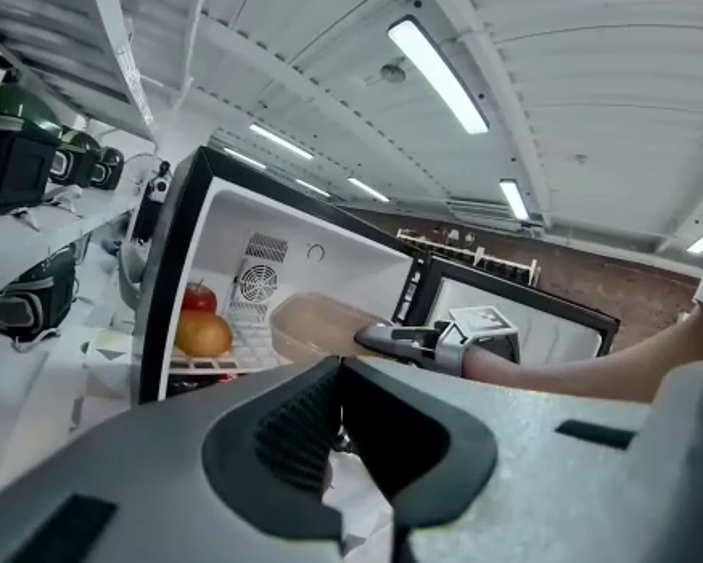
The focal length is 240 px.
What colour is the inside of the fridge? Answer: The inside of the fridge is white.
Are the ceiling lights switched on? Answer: Yes, they're on.
From this vantage point, how far off is the spot at [452, 156]? Answer: Around 2978 mm
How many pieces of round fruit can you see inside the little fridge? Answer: Two.
which is nearer, the spot at [493, 76] or the red apple at [198, 301] Answer: The red apple at [198, 301]
Please report the distance between the lens and the spot at [328, 266]. Answer: Around 593 mm
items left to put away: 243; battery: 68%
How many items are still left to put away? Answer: 243 items.
